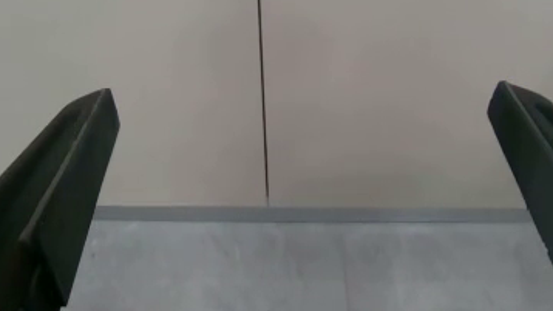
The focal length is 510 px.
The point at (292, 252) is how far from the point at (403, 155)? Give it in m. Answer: Close to 0.261 metres.
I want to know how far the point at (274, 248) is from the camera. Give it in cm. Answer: 82.1 centimetres.
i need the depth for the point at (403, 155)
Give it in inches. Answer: Depth: 26.0 inches.
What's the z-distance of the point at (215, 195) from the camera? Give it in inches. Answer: 28.6 inches from the camera.
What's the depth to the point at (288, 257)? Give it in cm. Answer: Approximately 81.1 centimetres.
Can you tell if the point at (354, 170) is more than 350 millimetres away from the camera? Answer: yes
